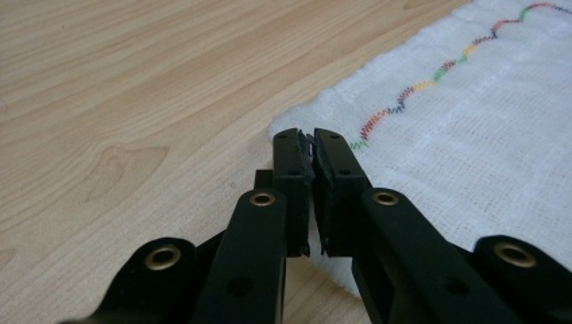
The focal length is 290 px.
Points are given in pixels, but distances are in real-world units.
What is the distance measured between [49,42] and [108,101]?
0.057 metres

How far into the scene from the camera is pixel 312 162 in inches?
3.93

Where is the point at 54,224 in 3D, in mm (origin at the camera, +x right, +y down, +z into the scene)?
(-91, 24, 114)

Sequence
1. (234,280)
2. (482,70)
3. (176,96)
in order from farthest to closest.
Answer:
(482,70), (176,96), (234,280)

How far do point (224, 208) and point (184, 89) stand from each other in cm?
6.8

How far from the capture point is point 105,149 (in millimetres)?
130

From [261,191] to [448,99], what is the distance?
125 millimetres

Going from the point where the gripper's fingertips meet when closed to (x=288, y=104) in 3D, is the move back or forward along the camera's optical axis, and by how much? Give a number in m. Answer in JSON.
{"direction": "forward", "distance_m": 0.041}

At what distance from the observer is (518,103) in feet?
0.516

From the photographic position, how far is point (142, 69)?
0.503ft

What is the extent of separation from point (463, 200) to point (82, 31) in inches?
8.32

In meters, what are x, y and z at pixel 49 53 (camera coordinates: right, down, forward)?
(-0.126, -0.058, 0.155)

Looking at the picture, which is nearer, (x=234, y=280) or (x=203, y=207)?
(x=234, y=280)

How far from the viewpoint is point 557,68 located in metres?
0.172

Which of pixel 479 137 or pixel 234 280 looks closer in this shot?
pixel 234 280

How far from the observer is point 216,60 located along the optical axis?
6.30 inches

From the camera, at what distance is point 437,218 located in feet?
0.365

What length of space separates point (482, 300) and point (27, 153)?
16.8cm

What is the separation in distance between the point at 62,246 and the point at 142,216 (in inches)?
1.17

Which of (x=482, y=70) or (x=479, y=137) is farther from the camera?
(x=482, y=70)

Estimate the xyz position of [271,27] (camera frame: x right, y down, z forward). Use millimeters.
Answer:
(-9, -81, 175)

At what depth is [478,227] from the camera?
4.35 inches

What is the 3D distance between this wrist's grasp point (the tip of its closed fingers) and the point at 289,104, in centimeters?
4.8

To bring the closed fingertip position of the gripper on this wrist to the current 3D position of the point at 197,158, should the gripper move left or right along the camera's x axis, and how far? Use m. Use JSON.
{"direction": "left", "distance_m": 0.044}

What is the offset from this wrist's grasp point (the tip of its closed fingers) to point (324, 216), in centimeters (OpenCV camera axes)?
(0.6, 2.0, -2.2)

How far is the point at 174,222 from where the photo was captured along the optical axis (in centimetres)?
11.7

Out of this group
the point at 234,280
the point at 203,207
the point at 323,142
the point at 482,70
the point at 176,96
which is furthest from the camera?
the point at 482,70
